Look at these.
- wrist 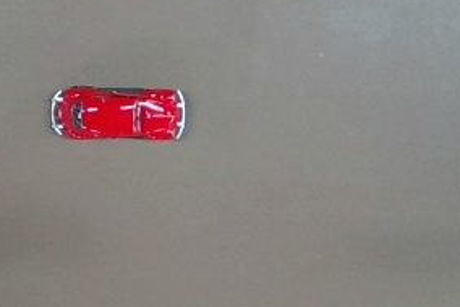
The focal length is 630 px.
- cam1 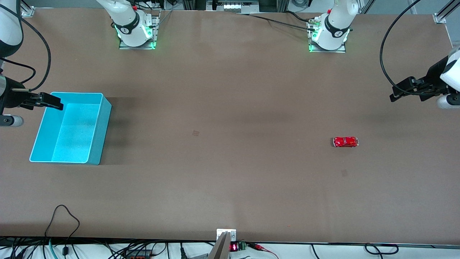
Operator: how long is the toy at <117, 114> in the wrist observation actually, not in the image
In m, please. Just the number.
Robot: 0.119
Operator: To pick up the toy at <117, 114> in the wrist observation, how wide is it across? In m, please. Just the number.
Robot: 0.044
